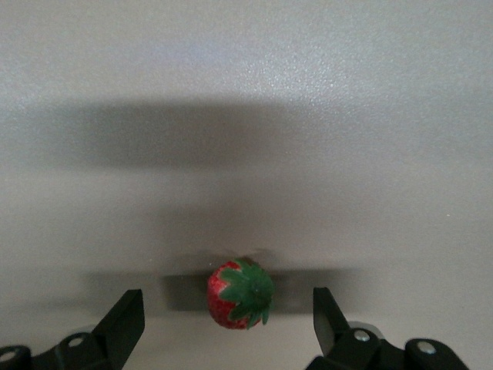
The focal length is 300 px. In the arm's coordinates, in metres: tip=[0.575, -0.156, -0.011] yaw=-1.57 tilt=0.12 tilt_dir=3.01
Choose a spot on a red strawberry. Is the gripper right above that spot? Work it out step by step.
Red strawberry: at (240, 288)
Where the gripper would land: (228, 294)
Offset right in the image ≈ 0.008 m
Offset up in the image ≈ 0.017 m
Image right, in the arm's axes = (cos(yaw), sin(yaw)) = (cos(-1.57), sin(-1.57)) = (0.001, -1.000)
Image up, in the arm's axes = (-sin(yaw), cos(yaw)) = (1.000, 0.001)
Move = offset right * image right + offset up * image up = 0.008 * (0.001, -1.000) + 0.017 * (1.000, 0.001) = (0.017, -0.008) m
Target = tip + move = (0.575, -0.156) + (0.017, -0.008) = (0.592, -0.164) m
Length of the move = sqrt(0.017^2 + (-0.008)^2) = 0.019 m
Lined up (within 0.02 m)? 0.019 < 0.02, so yes
